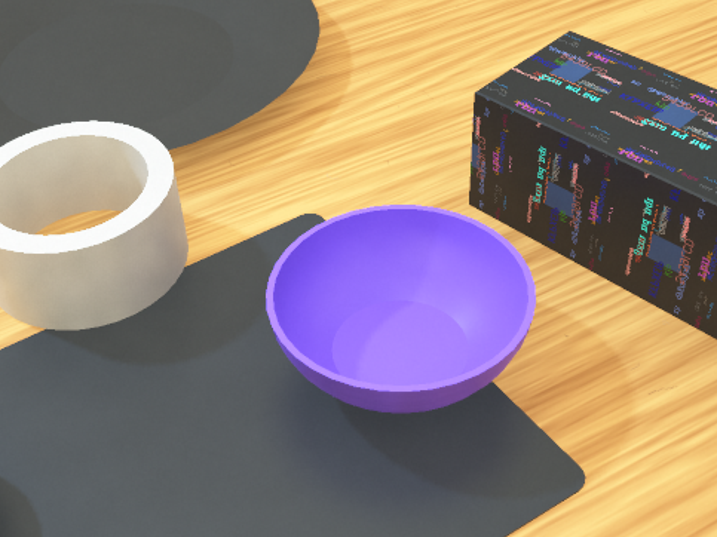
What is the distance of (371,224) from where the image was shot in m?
0.48

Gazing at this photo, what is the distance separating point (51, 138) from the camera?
0.51 m

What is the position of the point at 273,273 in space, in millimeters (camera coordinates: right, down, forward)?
(-36, 2, 444)

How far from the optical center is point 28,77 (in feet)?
2.09

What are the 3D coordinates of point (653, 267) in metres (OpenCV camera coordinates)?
(0.130, 0.000, 0.467)

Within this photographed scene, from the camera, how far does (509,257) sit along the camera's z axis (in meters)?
0.45

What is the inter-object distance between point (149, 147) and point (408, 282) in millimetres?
142

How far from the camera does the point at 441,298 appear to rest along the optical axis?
0.48 meters

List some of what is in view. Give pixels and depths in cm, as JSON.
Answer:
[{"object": "bowl", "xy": [401, 306], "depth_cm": 47.7}, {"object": "plate", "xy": [110, 48], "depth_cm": 65.9}]

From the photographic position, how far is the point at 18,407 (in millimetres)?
445

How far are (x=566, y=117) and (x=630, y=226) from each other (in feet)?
0.18

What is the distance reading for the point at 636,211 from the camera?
45.7 centimetres

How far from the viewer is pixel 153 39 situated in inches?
26.18
